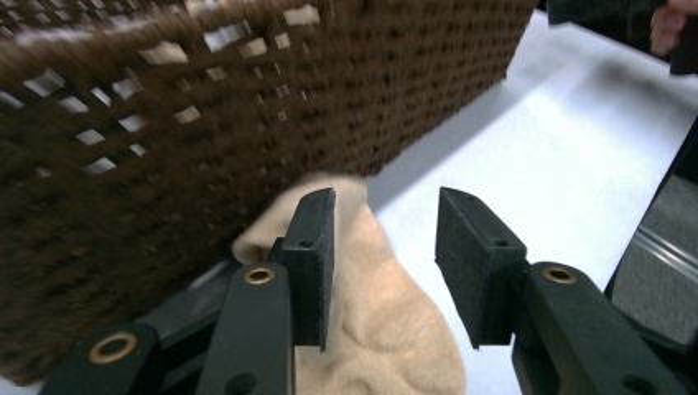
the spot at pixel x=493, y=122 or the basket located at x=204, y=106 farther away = spot at pixel x=493, y=122
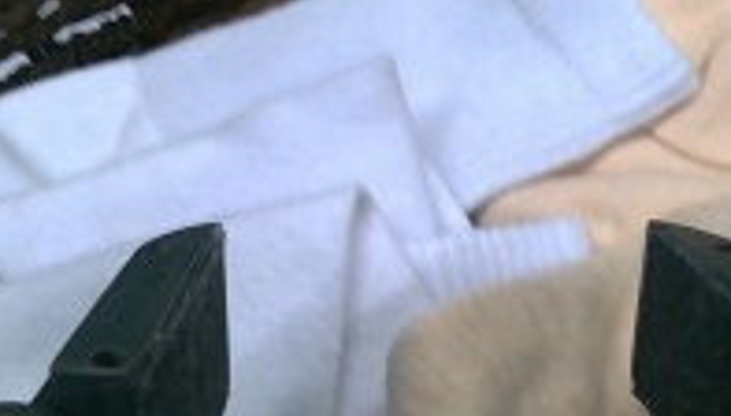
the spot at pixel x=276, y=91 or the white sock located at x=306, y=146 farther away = spot at pixel x=276, y=91
